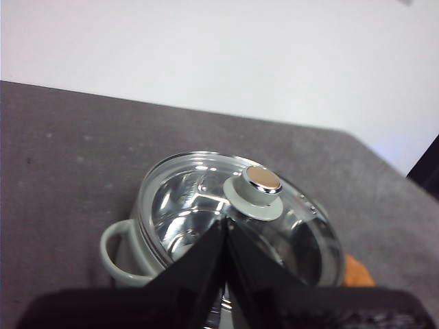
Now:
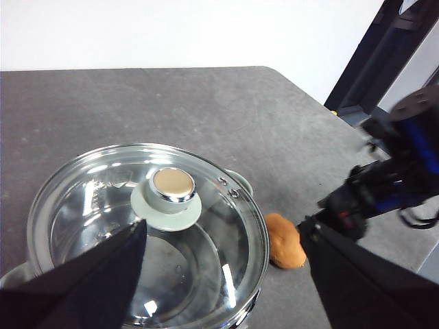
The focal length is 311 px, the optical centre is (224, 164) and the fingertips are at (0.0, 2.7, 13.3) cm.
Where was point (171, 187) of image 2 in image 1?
[260, 180]
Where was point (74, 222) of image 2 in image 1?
[171, 209]
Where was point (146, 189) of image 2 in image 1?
[237, 182]
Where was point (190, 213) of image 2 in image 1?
[272, 209]
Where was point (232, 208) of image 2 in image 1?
[306, 224]
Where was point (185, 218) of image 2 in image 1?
[267, 212]
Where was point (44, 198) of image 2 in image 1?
[154, 175]
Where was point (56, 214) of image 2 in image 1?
[162, 193]
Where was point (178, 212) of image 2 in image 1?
[261, 206]
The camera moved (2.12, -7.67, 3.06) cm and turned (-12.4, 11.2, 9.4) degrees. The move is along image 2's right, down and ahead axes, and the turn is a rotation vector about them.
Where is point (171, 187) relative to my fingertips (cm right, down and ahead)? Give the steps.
Match in image 1: (260, 180)
Lens distortion: small
With the camera's turn undone = (260, 180) rotated by (12.4, -11.2, -9.4) degrees = (196, 111)
Parallax in y = 111 - 187 = -76 px
Pixels from centre = 111 - 164 = -53 px
Depth = (focal length × move down - pixels from centre × move ahead) / parallax = (311 × (-7.67) - (-53) × 3.06) / (-76) = (-2385.37 - (-162.18)) / (-76) = -2223.19 / (-76) = 29.3 cm
Right of the camera = (x - centre x) × depth / focal length = (171 - 224) × 29.3 / 311 = -5.0 cm
Down from the camera = (y - centre y) × depth / focal length = (187 - 164) × 29.3 / 311 = 2.2 cm
Offset = (right, down, depth) - fingertips = (-5.0, 2.2, 29.3) - (0.0, 2.7, 13.3) = (-5.0, -0.5, 16.0) cm
Would closing now pinch that exact spot? no
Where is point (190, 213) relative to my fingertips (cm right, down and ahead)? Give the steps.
Match in image 1: (272, 209)
Lens distortion: small
With the camera's turn undone = (272, 209) rotated by (12.4, -11.2, -9.4) degrees = (212, 138)
Parallax in y = 138 - 213 = -75 px
Pixels from centre = 138 - 164 = -26 px
Depth = (focal length × move down - pixels from centre × move ahead) / parallax = (311 × (-7.67) - (-26) × 3.06) / (-75) = (-2385.37 - (-79.56)) / (-75) = -2305.81 / (-75) = 30.7 cm
Right of the camera = (x - centre x) × depth / focal length = (190 - 224) × 30.7 / 311 = -3.4 cm
Down from the camera = (y - centre y) × depth / focal length = (213 - 164) × 30.7 / 311 = 4.8 cm
Offset = (right, down, depth) - fingertips = (-3.4, 4.8, 30.7) - (0.0, 2.7, 13.3) = (-3.4, 2.1, 17.4) cm
Would closing now pinch that exact spot? no
